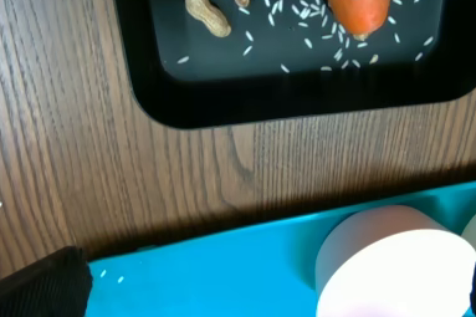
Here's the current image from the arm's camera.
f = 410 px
Prompt: Is the big teal serving tray at pixel (x=205, y=274) within a radius of 380 millimetres around the gripper fingertips? (Y/N)
Response: Y

Prompt: Is the shallow black rectangular tray at pixel (x=306, y=106) left or right of the gripper, and by how much? I need it in millimetres.
Response: right 13 millimetres

Prompt: How far ahead, along the approach direction, is the shallow black rectangular tray at pixel (x=306, y=106) from the gripper fingers? I need it in millimetres.
Response: 129 millimetres

